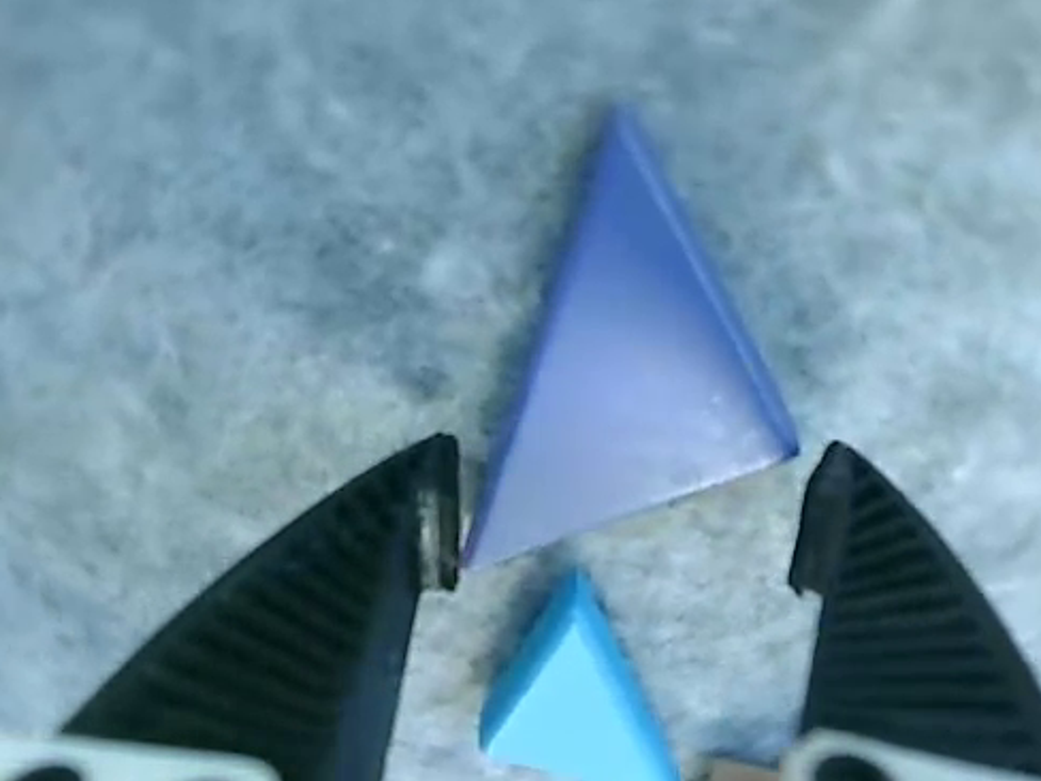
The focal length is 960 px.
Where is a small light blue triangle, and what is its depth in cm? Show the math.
Position in the image: (570, 703)
Opposite edges: (480, 749), (636, 678)
Size in the image = √((636 − 480)² + (749 − 678)²) = 171 px
Physical size ≈ 2.5 cm
Distance from the camera = focal length × physical size / size in the image = 960 × 2.5 / 171 = 14.0 cm
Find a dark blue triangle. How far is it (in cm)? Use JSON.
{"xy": [645, 361], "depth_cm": 11.5}
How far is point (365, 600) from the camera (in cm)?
9.6
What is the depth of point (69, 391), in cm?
12.8
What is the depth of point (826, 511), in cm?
10.6
